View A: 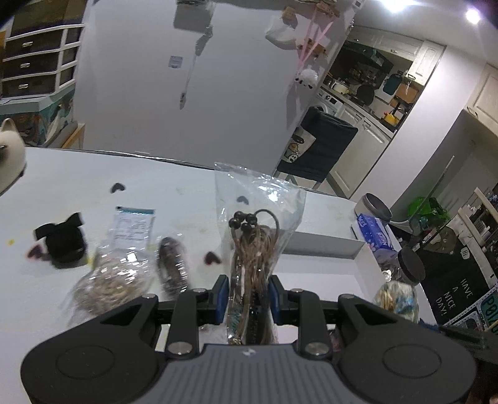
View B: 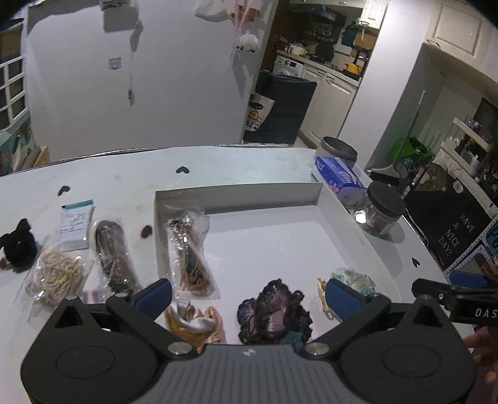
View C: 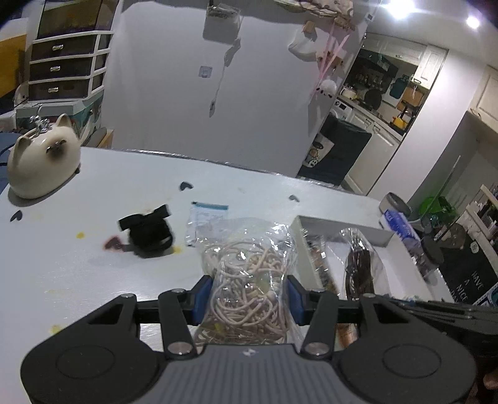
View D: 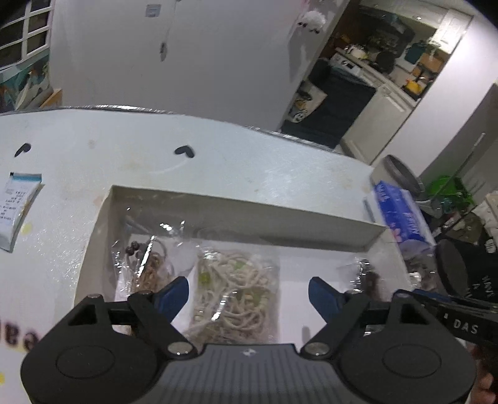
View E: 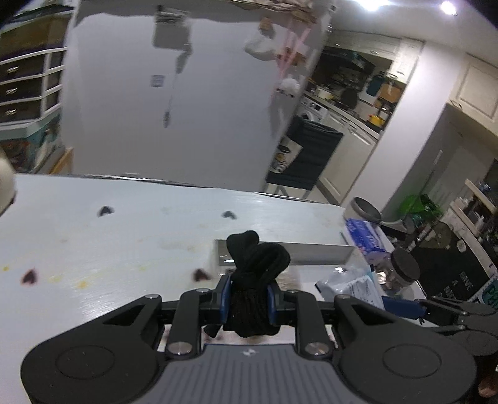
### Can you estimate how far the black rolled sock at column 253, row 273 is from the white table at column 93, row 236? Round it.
33 centimetres or so.

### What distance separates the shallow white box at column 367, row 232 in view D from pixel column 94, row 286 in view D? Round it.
It comes to 30 centimetres.

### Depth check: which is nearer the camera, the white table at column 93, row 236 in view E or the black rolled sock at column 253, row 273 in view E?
That would be the black rolled sock.

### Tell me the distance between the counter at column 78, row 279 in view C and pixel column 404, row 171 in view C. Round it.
That's roughly 218 centimetres.

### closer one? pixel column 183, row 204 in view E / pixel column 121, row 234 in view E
That's pixel column 121, row 234 in view E.

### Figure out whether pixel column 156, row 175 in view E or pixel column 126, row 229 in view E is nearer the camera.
I'd say pixel column 126, row 229 in view E.

